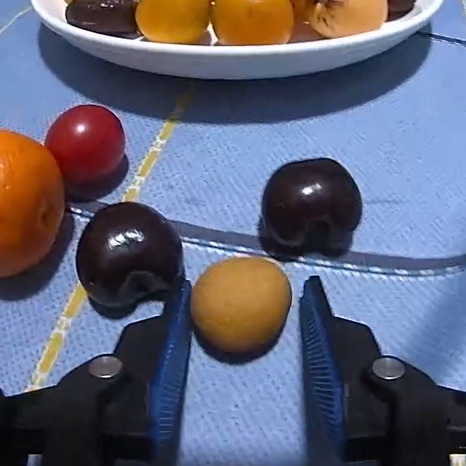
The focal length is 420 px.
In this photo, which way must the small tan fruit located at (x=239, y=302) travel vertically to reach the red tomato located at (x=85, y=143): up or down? up
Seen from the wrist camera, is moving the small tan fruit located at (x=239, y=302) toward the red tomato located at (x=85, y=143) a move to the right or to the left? left
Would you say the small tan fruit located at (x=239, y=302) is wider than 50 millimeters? no
